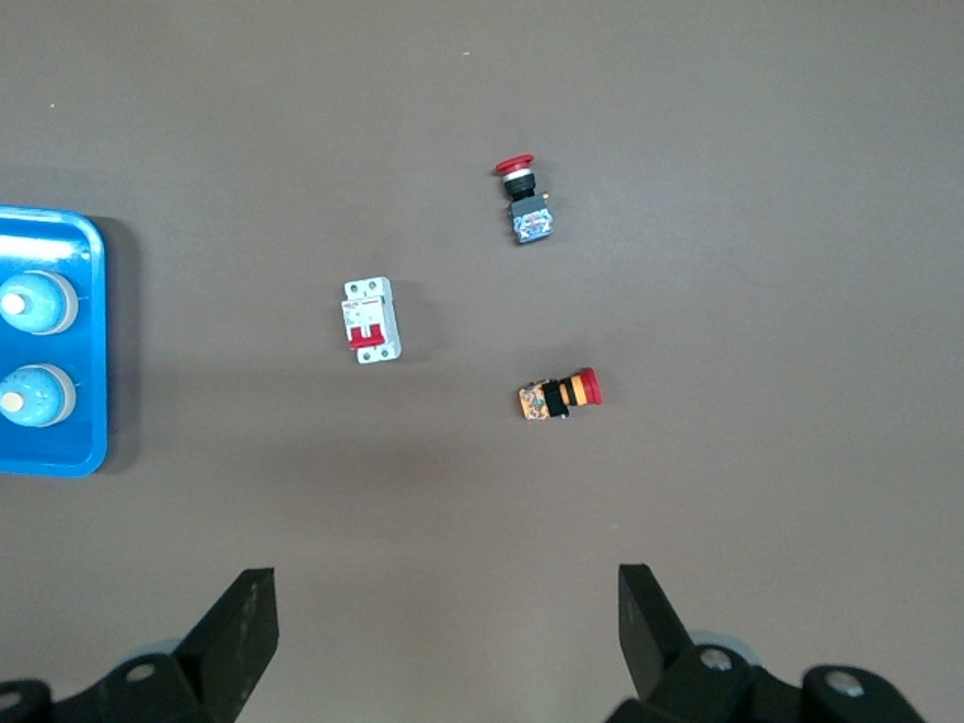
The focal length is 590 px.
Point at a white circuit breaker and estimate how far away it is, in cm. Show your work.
Pixel: (366, 308)
Endpoints: (363, 279), (377, 361)
Apparent size = √((377 - 363)² + (361 - 279)²) = 83 px
True size ≈ 7.7 cm
Distance = focal length × true size / apparent size = 590 × 7.7 / 83 = 54.7 cm
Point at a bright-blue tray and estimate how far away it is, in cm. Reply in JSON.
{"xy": [57, 241], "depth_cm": 57.8}
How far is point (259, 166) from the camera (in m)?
0.568
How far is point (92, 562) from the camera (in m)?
0.629
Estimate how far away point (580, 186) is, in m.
0.565
